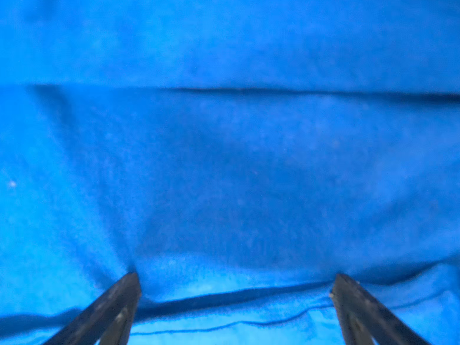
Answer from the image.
- EE-frame delta to the blue cloth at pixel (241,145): right by 4mm, up by 61mm, forward by 11mm
